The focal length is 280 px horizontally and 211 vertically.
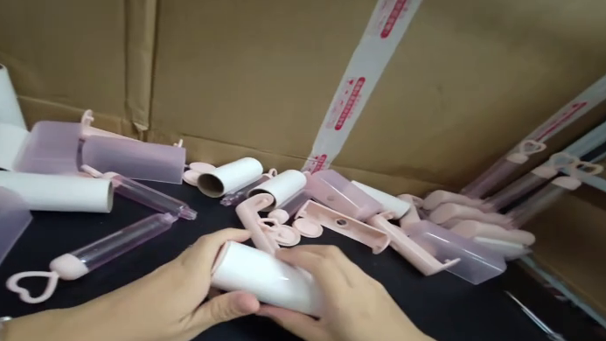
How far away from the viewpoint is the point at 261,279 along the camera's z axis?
18.8cm

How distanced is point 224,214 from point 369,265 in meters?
0.22

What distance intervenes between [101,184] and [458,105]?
0.51 metres

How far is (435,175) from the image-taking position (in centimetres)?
57.5

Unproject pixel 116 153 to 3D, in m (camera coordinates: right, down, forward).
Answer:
(-0.257, -0.034, 0.363)

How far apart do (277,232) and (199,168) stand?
19.2 centimetres

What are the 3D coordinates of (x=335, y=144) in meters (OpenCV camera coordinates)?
(0.050, -0.053, 0.487)

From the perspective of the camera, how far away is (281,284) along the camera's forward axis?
18.9 cm

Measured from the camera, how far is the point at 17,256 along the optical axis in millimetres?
183

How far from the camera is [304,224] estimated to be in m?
0.37

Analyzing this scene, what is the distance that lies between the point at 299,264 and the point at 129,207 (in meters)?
0.21

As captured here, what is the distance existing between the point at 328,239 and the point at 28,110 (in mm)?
477

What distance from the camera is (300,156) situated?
49.4 cm

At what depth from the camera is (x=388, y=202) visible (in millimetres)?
489

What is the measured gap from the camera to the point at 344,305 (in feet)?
0.56

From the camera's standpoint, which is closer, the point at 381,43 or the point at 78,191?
the point at 78,191

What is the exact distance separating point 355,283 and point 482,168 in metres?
0.53

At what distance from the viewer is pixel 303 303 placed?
0.627 ft

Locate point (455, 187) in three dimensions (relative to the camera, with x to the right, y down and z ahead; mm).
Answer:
(305, 51, 624)
